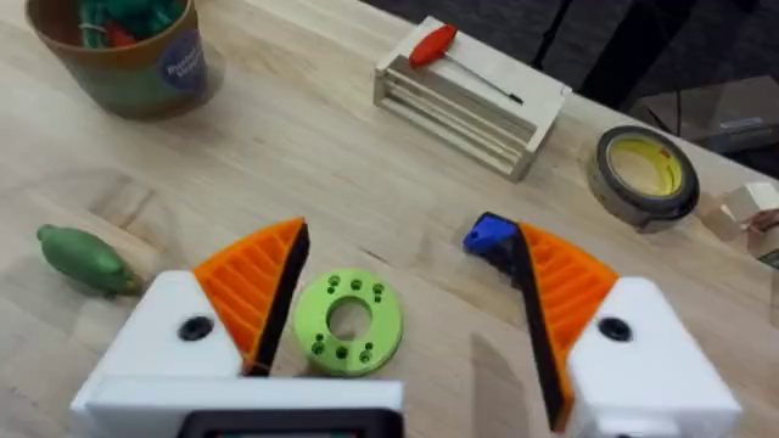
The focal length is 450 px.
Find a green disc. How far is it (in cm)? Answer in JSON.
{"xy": [353, 358], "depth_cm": 34.8}
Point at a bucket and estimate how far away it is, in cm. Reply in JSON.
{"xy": [141, 78], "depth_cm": 40.9}
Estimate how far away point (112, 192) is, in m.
0.416
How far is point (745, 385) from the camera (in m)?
0.390
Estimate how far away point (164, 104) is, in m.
0.451
